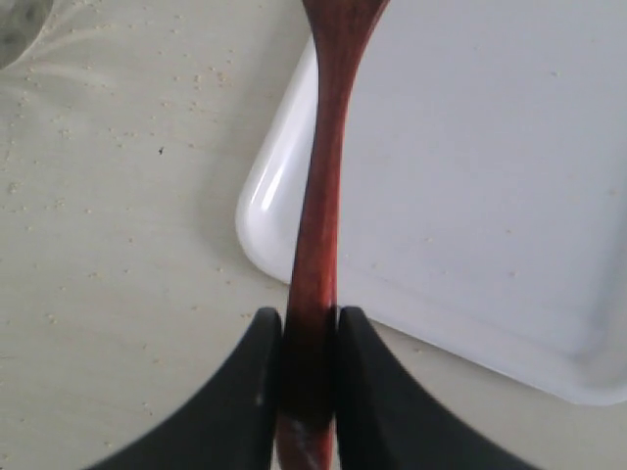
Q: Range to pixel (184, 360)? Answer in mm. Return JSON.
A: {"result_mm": 235}
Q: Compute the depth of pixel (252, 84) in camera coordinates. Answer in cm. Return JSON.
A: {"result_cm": 26.4}
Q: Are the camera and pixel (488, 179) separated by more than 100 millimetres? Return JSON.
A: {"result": true}
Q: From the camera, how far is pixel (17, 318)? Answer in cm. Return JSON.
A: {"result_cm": 24.9}
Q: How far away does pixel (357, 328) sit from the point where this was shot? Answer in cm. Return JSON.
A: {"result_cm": 10.3}
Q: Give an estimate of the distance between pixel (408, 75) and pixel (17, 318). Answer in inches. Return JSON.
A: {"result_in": 9.3}
